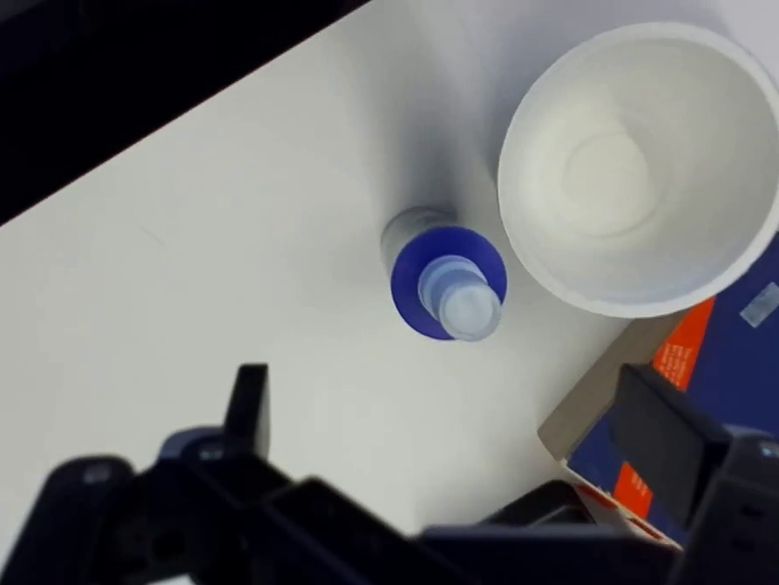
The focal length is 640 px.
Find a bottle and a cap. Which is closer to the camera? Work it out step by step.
Bottle: at (443, 264), depth ≈ 26.5 cm
Cap: at (459, 299), depth ≈ 24.0 cm
Depths: 24.0 < 26.5
Closer: cap
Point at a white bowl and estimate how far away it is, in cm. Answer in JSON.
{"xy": [646, 171], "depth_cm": 40.5}
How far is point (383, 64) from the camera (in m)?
0.401
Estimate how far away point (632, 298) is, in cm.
36.8
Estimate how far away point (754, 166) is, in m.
0.363
